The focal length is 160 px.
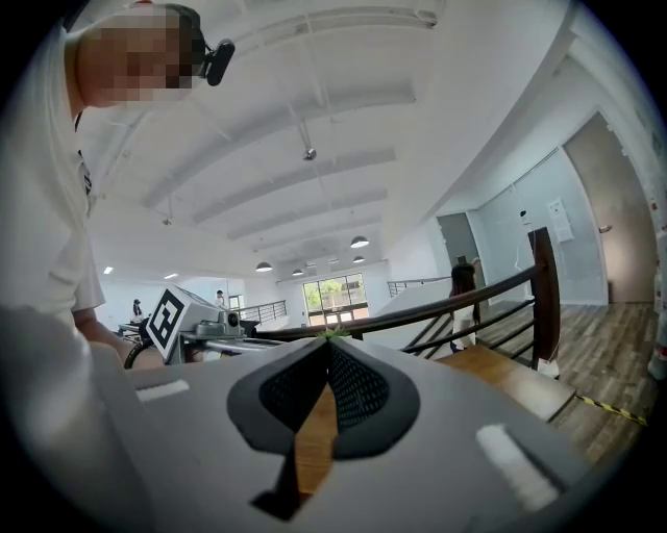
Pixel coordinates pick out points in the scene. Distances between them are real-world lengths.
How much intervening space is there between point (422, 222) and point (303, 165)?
2887 mm

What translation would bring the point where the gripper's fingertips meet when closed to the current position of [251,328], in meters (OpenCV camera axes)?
(-0.424, 0.318, 0.678)

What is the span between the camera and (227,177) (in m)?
2.860

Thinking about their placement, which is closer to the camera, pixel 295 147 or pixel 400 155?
pixel 295 147

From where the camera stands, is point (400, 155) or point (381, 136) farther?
point (400, 155)

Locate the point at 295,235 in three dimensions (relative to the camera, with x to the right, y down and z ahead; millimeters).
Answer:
(-1275, -979, 5778)

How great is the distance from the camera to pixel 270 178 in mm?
3326

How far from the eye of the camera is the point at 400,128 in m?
2.370

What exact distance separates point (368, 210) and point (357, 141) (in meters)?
2.720

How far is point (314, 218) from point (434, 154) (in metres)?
3.784

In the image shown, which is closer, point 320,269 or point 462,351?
point 462,351

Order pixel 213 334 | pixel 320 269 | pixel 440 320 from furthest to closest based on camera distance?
pixel 320 269 → pixel 440 320 → pixel 213 334

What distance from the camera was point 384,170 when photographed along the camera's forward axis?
11.526 ft

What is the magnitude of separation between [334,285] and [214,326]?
648.0cm

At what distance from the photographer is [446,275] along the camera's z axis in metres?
3.065

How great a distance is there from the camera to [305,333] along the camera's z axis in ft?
2.889

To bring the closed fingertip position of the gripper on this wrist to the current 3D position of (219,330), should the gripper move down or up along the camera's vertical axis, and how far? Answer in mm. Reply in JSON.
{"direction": "down", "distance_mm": 30}

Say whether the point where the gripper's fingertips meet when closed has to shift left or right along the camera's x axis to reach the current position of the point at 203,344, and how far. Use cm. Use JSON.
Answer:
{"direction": "left", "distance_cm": 12.8}

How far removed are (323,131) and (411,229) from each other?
2.864 m

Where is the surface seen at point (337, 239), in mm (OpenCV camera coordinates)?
(313, -902, 6407)

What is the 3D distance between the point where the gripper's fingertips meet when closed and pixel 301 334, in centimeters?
88.6

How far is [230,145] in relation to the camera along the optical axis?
79.72 inches

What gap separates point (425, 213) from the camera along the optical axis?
263.8 cm

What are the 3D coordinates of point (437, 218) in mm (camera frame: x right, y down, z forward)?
(2650, -1079, 3363)

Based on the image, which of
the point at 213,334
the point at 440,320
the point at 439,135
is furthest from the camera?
the point at 440,320

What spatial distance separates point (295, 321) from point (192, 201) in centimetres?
537.2

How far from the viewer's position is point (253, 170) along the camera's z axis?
293.4cm
